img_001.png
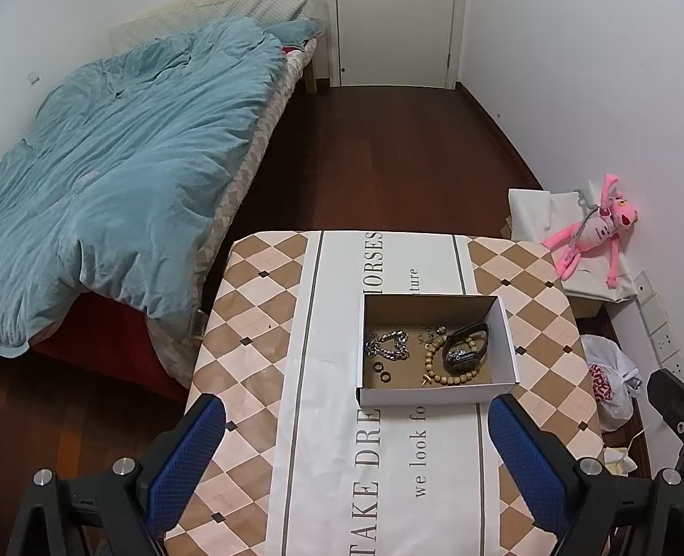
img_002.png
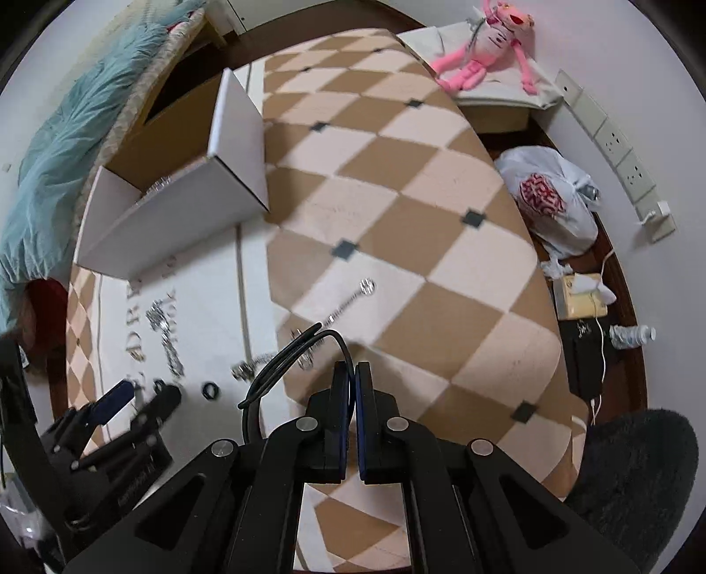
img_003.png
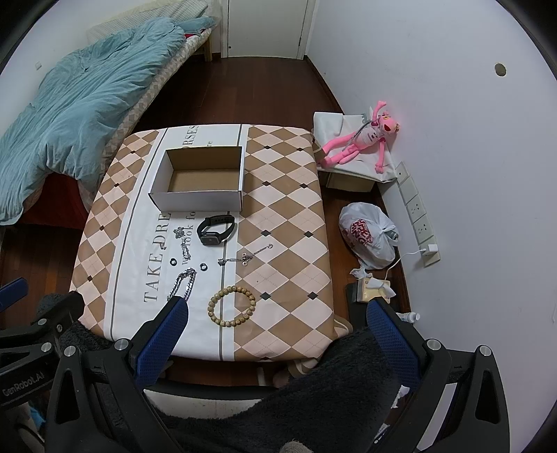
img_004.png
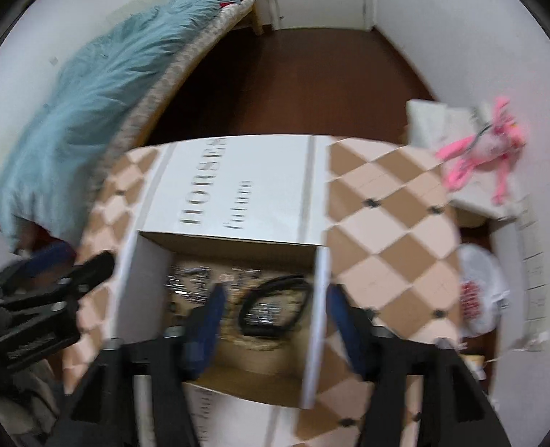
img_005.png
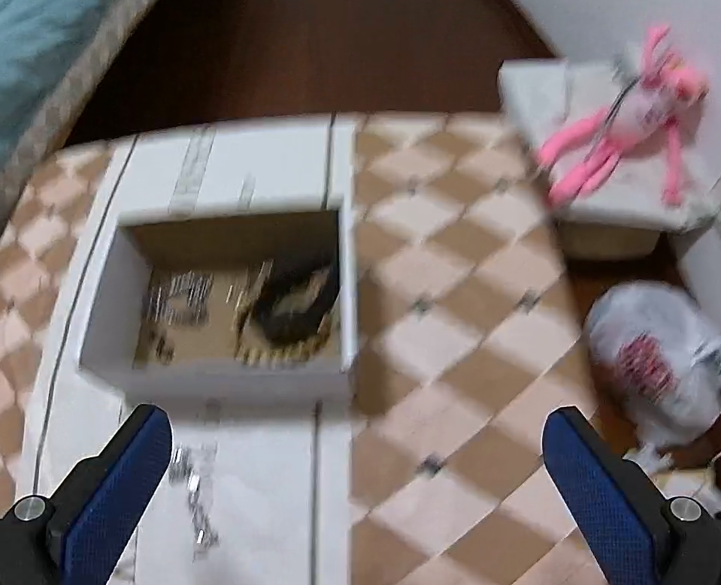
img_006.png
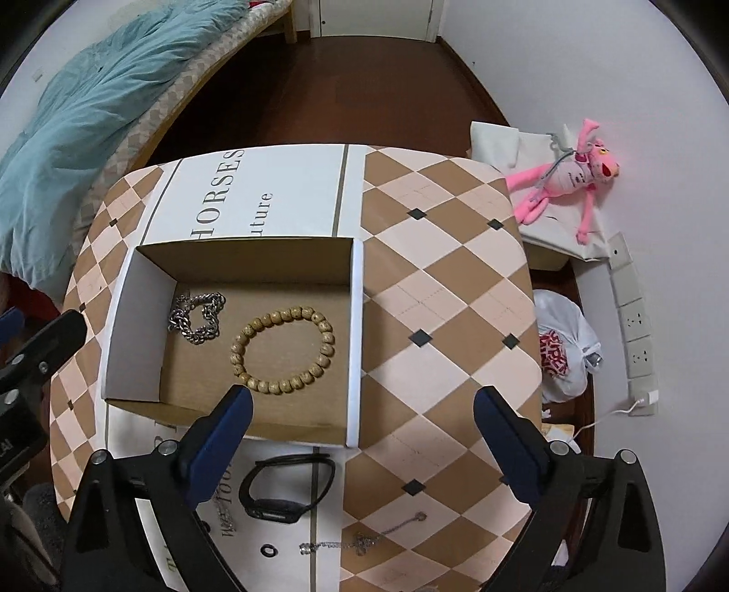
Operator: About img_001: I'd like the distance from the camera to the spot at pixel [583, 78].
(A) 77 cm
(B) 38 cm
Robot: A
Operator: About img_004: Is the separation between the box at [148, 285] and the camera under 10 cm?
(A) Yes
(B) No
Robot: B
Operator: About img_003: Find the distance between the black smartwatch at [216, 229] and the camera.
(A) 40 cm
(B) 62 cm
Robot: A
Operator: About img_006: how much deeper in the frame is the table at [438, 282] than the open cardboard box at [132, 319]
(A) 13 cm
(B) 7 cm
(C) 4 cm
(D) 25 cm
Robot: B
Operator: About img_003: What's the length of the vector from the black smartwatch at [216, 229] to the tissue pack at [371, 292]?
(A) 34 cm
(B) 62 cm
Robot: B
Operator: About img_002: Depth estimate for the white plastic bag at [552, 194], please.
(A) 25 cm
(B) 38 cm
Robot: B
